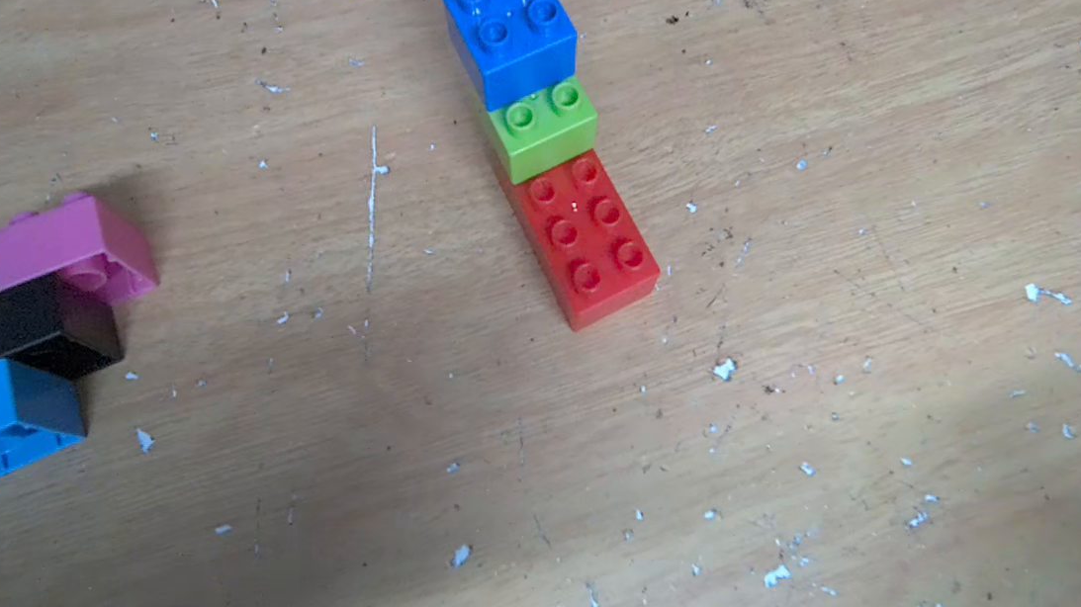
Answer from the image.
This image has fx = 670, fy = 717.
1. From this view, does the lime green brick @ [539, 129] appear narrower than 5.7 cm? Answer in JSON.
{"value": true}
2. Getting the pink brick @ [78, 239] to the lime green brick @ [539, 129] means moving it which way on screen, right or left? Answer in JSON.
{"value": "right"}
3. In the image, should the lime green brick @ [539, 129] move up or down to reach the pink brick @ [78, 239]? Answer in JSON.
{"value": "down"}
